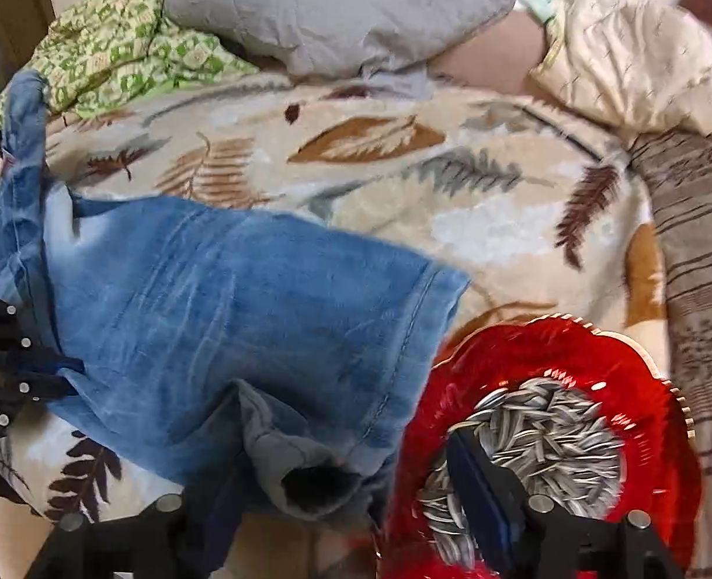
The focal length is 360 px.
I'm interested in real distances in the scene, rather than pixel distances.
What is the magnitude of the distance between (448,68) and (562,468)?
57.3 cm

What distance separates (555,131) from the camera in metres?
0.412

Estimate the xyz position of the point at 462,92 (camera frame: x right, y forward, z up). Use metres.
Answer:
(0.158, 0.466, 0.301)

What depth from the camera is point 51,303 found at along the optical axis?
0.201 metres

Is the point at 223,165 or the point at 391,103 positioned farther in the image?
the point at 391,103

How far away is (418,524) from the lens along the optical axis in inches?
5.79

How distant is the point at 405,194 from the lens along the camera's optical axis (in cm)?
28.1

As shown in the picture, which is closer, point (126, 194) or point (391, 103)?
point (126, 194)

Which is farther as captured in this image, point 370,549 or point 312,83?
point 312,83

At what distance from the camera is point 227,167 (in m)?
0.340

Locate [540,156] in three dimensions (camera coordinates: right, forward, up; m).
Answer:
(0.216, 0.366, 0.164)

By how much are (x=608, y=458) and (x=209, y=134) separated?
1.610 ft

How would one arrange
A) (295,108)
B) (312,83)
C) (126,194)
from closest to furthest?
1. (126,194)
2. (295,108)
3. (312,83)

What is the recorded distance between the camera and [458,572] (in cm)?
13.5

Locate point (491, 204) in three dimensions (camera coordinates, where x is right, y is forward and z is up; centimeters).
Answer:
(12.4, 31.0, 8.1)

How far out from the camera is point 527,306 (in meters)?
0.241

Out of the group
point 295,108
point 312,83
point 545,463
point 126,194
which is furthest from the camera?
point 312,83

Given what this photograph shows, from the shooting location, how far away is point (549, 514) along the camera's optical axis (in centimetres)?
6.3

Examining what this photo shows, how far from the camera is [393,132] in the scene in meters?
0.376

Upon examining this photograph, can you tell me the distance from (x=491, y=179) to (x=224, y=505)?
349mm

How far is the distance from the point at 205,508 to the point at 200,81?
0.616m

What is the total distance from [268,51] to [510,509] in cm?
60.4

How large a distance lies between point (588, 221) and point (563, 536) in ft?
1.096
